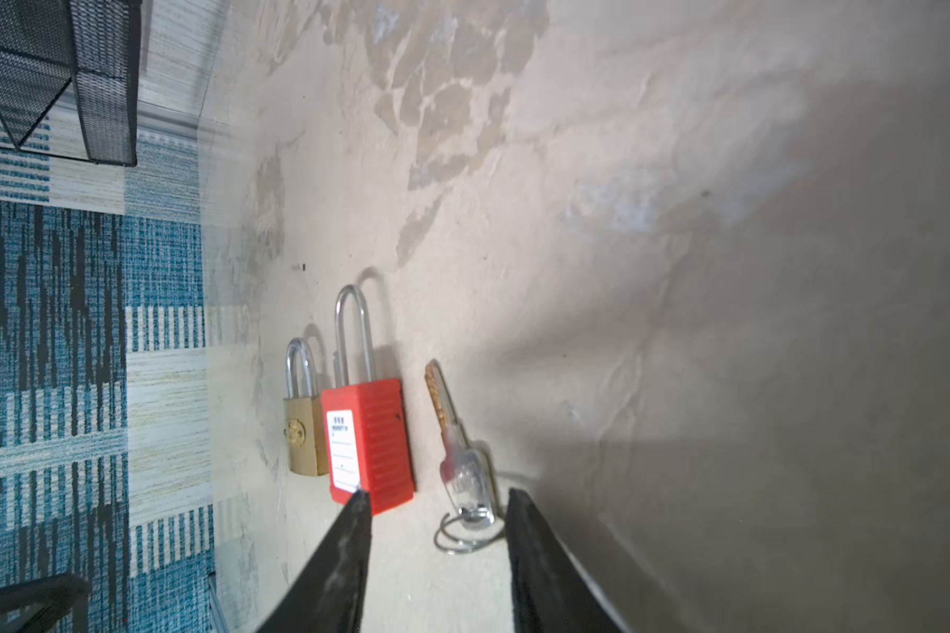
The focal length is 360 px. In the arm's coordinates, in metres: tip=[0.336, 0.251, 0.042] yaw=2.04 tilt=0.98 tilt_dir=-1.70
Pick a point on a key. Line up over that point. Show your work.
Key: pixel (447, 417)
Spot straight below the gripper: (494, 489)
Error right in the picture ≈ -0.021 m
Error up in the picture ≈ 0.016 m
Picture right, in the arm's axes = (cos(yaw), sin(yaw)) = (cos(2.04), sin(2.04)) = (-0.452, 0.892)
Picture up, in the arm's axes = (-sin(yaw), cos(yaw)) = (-0.892, -0.452)
Move = error right × picture right + error up × picture up = -0.021 × (-0.452, 0.892) + 0.016 × (-0.892, -0.452) = (-0.005, -0.026) m
Target = tip + move = (0.336, 0.251) + (-0.005, -0.026) = (0.331, 0.225) m
Length of the move = √((-0.005)² + (-0.026)²) = 0.026 m
Lined up before the move (within 0.02 m)? 0.026 ≥ 0.02, so no
